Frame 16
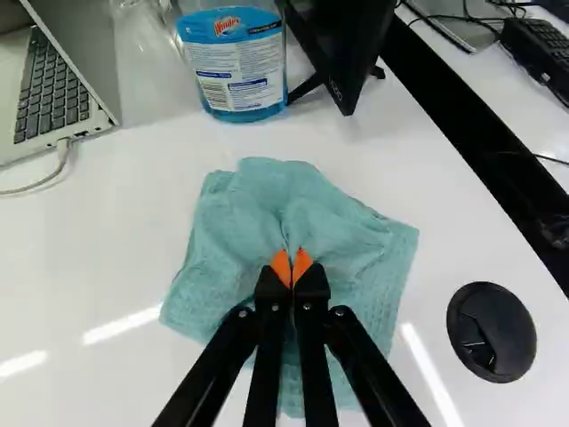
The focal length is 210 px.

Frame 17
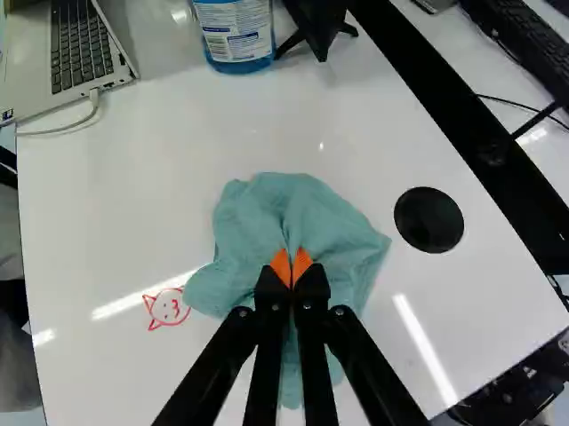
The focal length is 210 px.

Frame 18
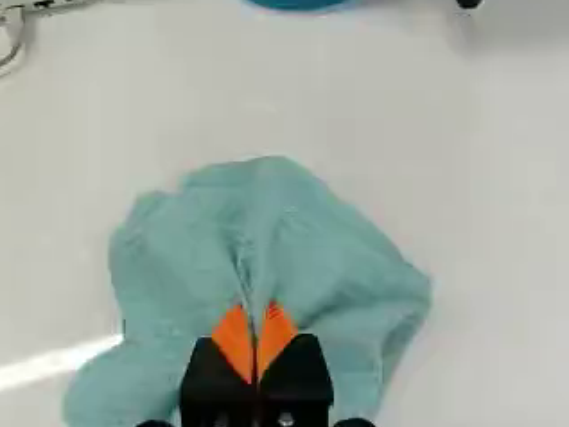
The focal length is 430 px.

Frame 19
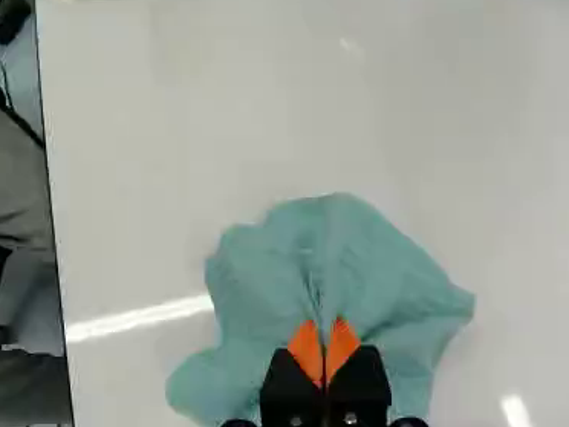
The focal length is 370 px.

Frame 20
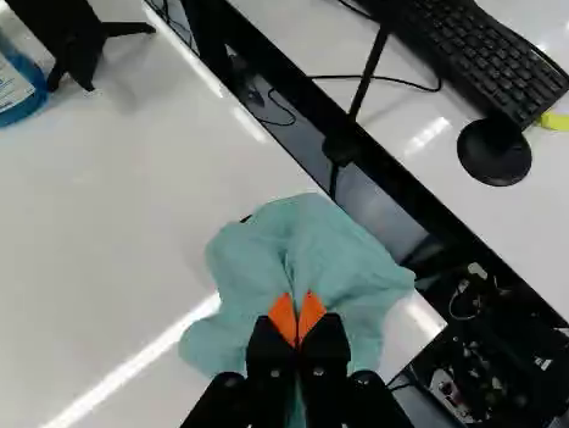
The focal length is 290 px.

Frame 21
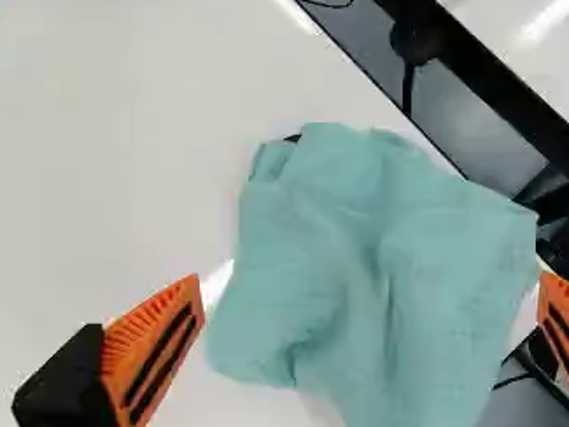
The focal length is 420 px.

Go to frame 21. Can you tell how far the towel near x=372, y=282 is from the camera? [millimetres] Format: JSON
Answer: {"result_mm": 273}
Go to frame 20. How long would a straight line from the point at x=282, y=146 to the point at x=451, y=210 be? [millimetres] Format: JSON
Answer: {"result_mm": 211}
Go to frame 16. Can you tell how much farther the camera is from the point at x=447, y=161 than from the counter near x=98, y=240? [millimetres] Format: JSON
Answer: {"result_mm": 37}
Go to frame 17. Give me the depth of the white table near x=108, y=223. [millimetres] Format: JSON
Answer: {"result_mm": 269}
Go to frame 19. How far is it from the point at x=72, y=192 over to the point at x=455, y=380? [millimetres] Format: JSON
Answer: {"result_mm": 348}
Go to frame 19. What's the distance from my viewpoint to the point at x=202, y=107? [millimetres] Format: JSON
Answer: {"result_mm": 360}
